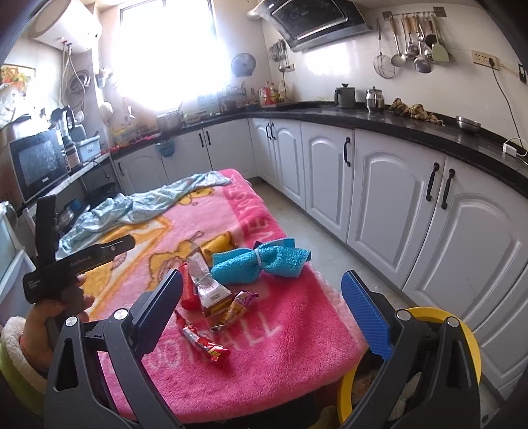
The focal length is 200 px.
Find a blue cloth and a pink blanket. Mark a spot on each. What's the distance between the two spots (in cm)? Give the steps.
Blue cloth: pixel (279, 258), depth ≈ 30.3 cm
Pink blanket: pixel (299, 338), depth ≈ 22.3 cm
Offset across the image ≈ 9.5 cm
Depth offset = 30.3 − 22.3 = 8.0 cm
Total distance = √(offset across the image² + depth offset²) = √(9.5² + 8.0²) = 12.4 cm
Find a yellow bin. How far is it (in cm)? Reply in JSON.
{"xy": [422, 313], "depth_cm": 24.2}
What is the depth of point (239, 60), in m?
1.773
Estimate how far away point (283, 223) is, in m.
1.415
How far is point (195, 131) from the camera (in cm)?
155.9
